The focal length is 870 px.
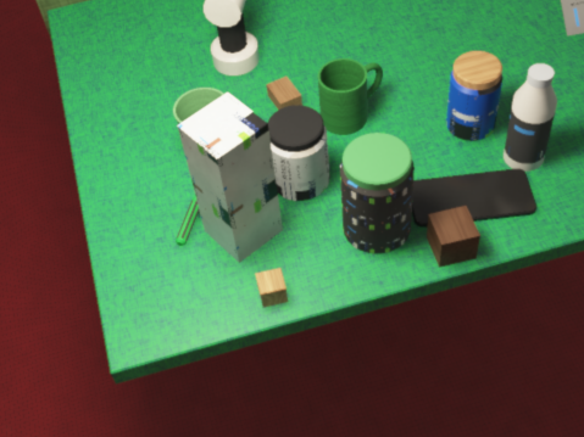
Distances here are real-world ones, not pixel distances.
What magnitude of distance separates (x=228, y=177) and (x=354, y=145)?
0.16 meters

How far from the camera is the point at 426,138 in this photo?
1219 millimetres

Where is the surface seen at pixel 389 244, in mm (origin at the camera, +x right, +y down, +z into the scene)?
(122, 32, 1083)

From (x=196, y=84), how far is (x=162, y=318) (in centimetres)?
41.5

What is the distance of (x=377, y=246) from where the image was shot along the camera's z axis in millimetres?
1084

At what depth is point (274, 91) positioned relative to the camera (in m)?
1.27

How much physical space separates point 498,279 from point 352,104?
3.656 ft

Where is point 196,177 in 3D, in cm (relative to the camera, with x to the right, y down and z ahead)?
(-11.4, -5.0, 104.0)

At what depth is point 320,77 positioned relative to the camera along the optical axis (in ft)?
3.92

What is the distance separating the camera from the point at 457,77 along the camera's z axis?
3.717ft

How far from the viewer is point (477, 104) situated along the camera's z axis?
3.756 feet

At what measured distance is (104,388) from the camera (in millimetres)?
2060

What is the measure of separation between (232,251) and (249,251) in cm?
2.2

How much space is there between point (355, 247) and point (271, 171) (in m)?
0.16

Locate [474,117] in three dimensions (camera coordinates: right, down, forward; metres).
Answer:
(0.244, -0.135, 1.165)

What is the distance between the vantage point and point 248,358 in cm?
208.3

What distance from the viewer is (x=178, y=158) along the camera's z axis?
1230mm
